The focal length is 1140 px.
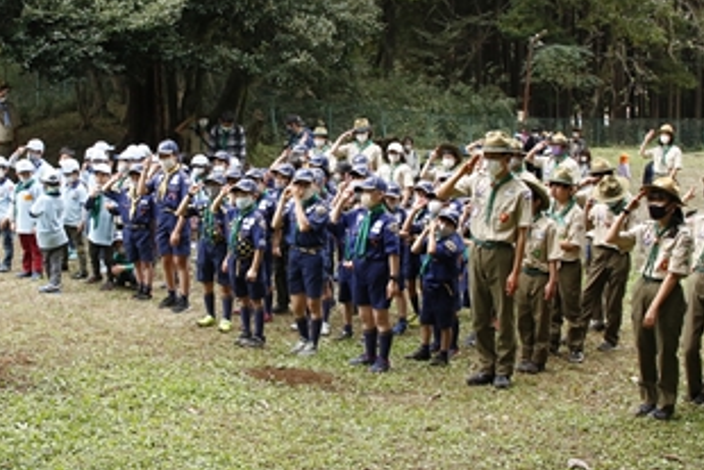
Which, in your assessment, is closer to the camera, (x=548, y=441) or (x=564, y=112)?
(x=548, y=441)

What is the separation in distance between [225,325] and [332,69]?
1448 centimetres

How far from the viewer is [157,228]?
1378 centimetres

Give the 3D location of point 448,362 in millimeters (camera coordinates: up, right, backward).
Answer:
(-1284, 966, -11724)

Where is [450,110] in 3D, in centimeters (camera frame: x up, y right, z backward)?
(354, 277, -3238)

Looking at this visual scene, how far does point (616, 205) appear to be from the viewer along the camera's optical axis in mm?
13251

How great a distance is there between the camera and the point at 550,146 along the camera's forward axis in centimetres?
1628

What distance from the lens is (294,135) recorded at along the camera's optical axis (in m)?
21.4

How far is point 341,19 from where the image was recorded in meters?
22.9

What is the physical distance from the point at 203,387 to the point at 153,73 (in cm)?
1581

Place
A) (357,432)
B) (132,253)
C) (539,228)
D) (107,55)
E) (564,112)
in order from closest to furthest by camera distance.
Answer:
(357,432)
(539,228)
(132,253)
(107,55)
(564,112)

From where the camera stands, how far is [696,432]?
948 centimetres

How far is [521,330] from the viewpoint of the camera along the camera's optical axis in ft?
37.7

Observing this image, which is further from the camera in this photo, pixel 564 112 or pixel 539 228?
pixel 564 112

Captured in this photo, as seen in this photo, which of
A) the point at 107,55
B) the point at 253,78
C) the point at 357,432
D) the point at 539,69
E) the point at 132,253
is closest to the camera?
the point at 357,432

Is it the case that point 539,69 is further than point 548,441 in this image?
Yes

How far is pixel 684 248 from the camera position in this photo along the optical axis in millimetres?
9648

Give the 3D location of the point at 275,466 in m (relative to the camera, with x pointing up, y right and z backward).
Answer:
(-1.58, -0.52, -7.82)

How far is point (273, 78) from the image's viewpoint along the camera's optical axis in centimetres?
2270

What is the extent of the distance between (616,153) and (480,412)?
2968 cm

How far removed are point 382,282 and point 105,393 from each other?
10.2ft

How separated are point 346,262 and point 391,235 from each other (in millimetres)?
692

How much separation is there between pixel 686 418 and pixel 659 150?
9043mm
